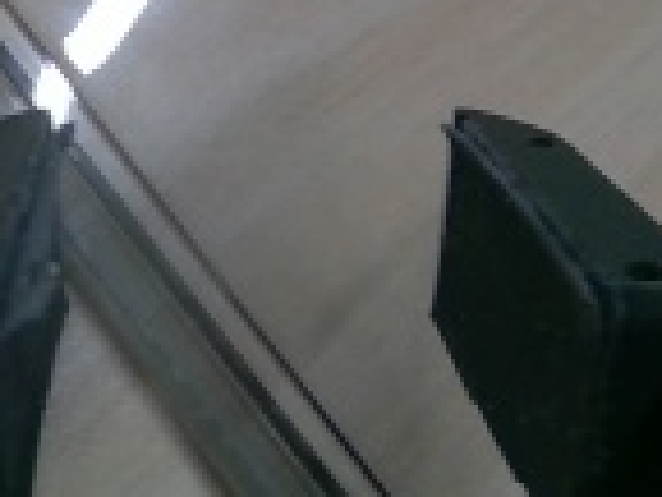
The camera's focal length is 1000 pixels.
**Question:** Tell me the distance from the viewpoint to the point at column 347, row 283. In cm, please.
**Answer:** around 12 centimetres

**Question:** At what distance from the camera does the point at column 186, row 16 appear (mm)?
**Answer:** around 129 millimetres

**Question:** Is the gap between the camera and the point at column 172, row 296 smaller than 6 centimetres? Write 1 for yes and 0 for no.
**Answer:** 0

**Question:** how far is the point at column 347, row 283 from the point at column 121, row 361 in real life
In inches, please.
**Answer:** around 1 inch

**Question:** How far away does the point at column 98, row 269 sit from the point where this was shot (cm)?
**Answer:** around 10 centimetres

